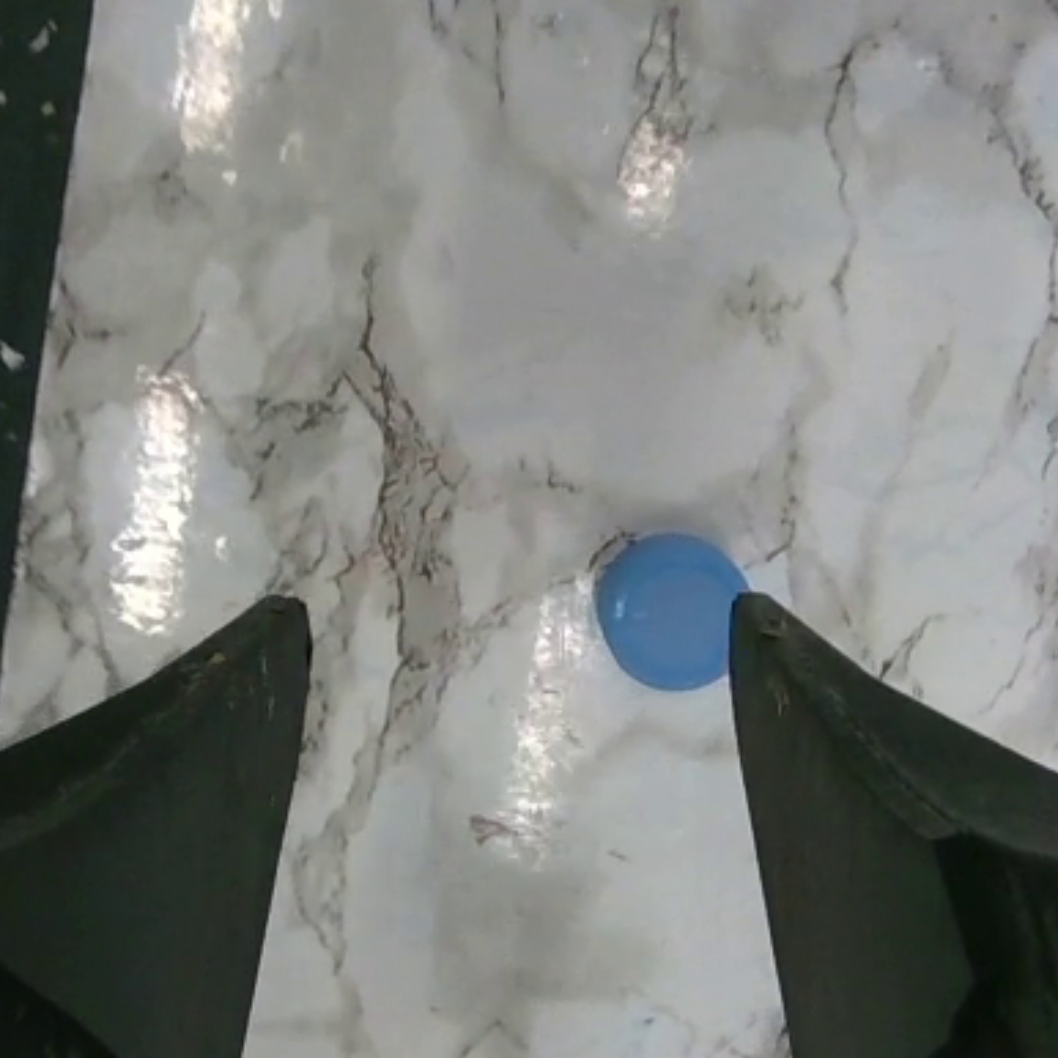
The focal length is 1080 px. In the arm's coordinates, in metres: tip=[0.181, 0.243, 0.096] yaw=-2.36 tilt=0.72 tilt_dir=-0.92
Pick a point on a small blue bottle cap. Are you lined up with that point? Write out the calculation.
Small blue bottle cap: pixel (670, 590)
Where the gripper would land, going straight down: (486, 512)
Gap right in the picture ≈ 0.038 m
Gap up in the picture ≈ -0.015 m
Picture right, in the arm's axes = (cos(yaw), sin(yaw)) = (cos(-2.36), sin(-2.36)) = (-0.710, -0.704)
Picture up, in the arm's axes = (-sin(yaw), cos(yaw)) = (0.704, -0.710)
Move = gap right * picture right + gap up * picture up = 0.038 * (-0.710, -0.704) + (-0.015) * (0.704, -0.710) = (-0.038, -0.016) m
Target = tip + move = (0.181, 0.243) + (-0.038, -0.016) = (0.143, 0.227) m
Length of the move = sqrt((-0.038)^2 + (-0.016)^2) = 0.041 m
Lined up (within 0.02 m)? 0.041 >= 0.02, so no
